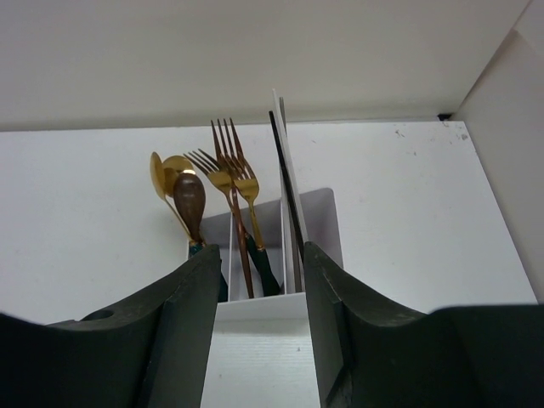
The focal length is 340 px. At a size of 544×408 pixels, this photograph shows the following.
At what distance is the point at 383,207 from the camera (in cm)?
44.8

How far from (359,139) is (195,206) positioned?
0.922 feet

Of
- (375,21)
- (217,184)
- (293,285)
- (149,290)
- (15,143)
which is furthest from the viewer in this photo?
(15,143)

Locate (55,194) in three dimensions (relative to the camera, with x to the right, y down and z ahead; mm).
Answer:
(-299, -17, 456)

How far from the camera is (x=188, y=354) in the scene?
3.41 inches

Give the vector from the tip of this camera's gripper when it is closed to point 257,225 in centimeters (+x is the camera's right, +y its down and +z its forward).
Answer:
(-1.1, 0.1, 20.2)

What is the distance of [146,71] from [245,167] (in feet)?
0.75

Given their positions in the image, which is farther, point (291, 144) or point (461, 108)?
point (461, 108)

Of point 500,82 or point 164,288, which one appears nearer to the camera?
point 164,288

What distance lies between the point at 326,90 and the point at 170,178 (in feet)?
0.89

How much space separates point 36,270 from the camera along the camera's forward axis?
1.326ft

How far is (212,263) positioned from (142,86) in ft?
1.37

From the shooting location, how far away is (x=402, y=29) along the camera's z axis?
0.41m

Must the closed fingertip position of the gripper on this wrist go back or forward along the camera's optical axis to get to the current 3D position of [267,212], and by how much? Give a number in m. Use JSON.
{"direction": "forward", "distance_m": 0.189}

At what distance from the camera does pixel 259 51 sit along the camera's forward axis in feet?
1.39

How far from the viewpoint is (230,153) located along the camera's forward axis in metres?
0.33

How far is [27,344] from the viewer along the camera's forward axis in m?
0.04

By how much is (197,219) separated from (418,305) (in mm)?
269

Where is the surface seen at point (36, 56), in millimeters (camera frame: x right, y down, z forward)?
(-292, -184, 408)

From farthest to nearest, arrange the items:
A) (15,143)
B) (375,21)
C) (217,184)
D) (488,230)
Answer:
(15,143) > (488,230) > (375,21) > (217,184)

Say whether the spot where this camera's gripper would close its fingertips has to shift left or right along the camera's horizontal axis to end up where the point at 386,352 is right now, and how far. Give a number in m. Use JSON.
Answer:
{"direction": "right", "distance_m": 0.020}

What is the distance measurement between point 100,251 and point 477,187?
1.670 feet

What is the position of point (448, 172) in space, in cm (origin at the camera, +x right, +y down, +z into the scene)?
(24.9, -4.9, 47.6)

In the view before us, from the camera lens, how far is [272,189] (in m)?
0.46

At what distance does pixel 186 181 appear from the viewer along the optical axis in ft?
1.12

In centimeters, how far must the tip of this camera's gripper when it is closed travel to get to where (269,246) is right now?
26.4

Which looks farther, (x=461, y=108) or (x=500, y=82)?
(x=461, y=108)
